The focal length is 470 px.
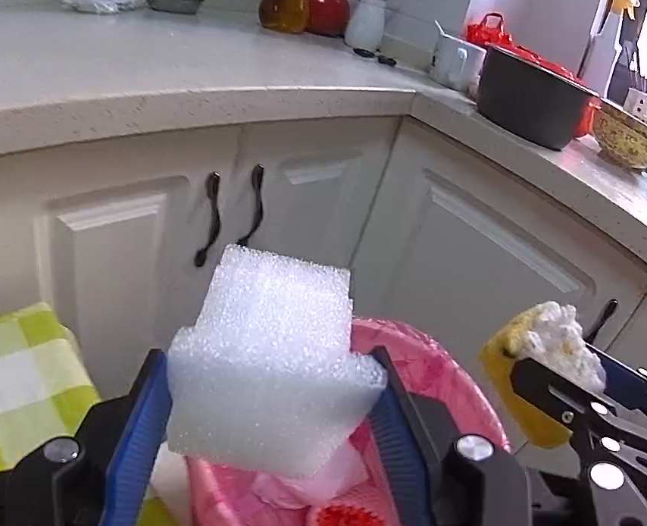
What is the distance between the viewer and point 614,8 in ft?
2.717

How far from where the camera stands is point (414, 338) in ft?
1.304

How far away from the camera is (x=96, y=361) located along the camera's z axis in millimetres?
536

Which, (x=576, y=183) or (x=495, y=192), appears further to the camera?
(x=495, y=192)

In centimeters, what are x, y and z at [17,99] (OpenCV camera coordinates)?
(-23.0, -12.4, 28.4)

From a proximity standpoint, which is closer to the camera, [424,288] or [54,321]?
[54,321]

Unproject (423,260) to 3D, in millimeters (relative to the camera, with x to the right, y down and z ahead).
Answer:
(163, -4, 751)

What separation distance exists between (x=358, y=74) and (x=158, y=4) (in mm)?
451

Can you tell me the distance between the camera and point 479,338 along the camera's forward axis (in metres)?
0.705

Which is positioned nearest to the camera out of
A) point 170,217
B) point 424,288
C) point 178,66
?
point 178,66

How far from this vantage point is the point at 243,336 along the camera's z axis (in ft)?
0.395

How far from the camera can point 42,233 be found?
1.265 ft

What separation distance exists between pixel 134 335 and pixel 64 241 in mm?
192

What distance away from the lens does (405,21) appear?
866 mm

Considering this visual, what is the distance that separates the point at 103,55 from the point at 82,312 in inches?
11.37

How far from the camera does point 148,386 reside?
0.326ft

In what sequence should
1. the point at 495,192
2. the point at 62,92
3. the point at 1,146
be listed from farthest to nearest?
the point at 495,192 → the point at 62,92 → the point at 1,146

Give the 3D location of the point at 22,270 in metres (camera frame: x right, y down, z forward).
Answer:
(-0.292, 0.010, 0.388)

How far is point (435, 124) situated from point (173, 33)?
39.9 cm

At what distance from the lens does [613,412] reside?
158mm

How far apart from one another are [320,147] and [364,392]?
20.98 inches

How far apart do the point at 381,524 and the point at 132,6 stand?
2.852 feet
